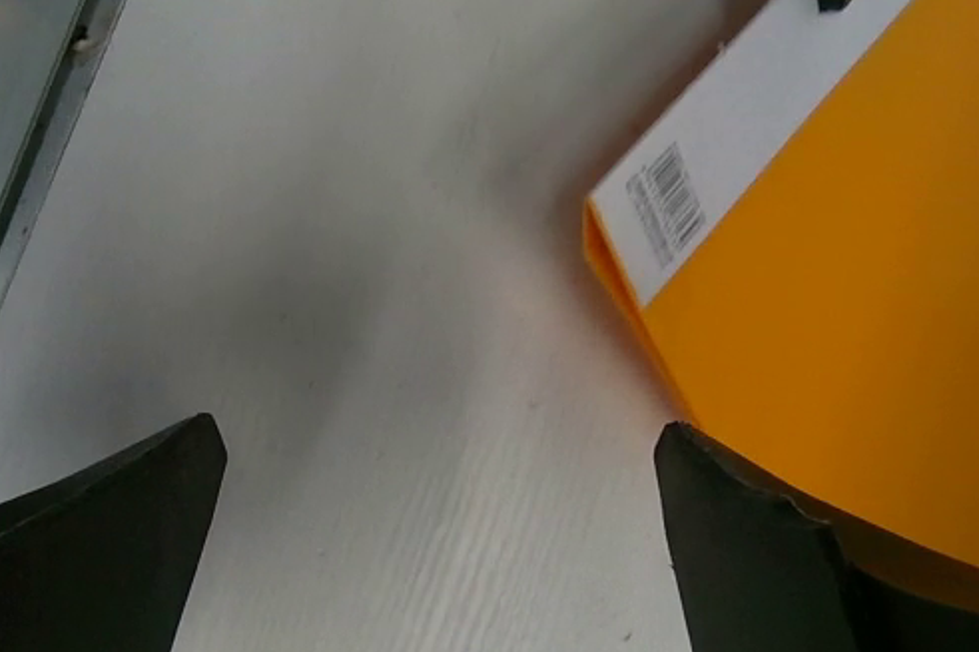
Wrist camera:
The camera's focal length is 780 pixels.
Q1. Say how far the tool tip is from the folder at (908, 282). (Unit: cm) Digits only.
A1. 21.7

